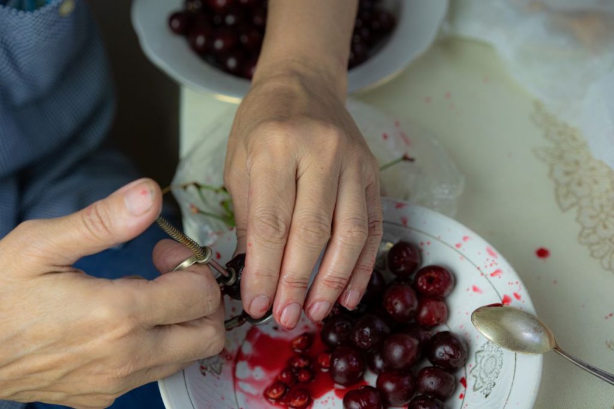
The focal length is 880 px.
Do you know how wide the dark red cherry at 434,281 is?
2.4 centimetres.
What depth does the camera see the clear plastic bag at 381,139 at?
64.5 centimetres.
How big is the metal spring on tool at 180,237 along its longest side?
3.0 centimetres.
